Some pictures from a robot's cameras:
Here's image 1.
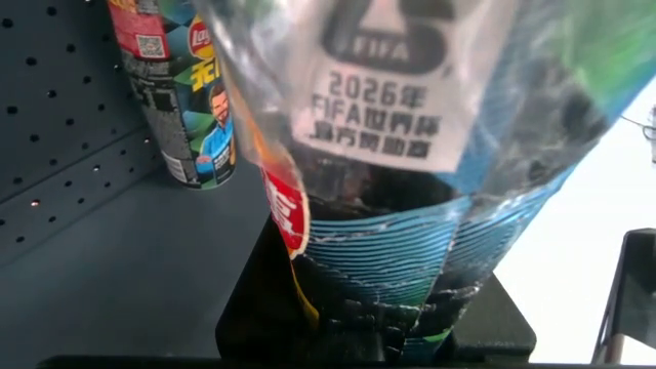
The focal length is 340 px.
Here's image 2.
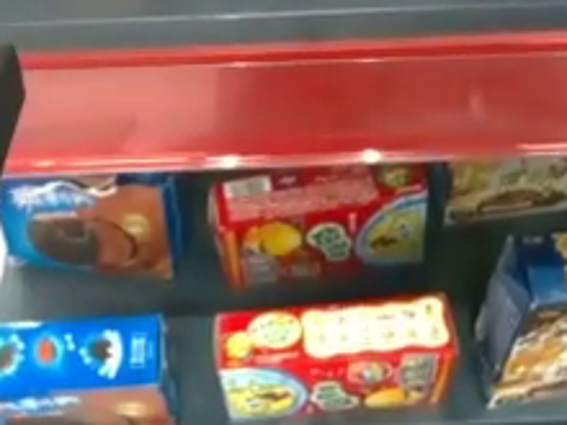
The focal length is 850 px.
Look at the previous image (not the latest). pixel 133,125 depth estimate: 12.3 inches
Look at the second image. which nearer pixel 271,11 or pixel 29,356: pixel 271,11
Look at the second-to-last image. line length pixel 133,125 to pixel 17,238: 5.1 inches
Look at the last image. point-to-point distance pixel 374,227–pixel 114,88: 11.7 inches
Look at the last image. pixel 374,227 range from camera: 19.1 inches
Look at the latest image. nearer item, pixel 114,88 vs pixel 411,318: pixel 114,88
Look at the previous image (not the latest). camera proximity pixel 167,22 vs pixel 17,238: pixel 167,22
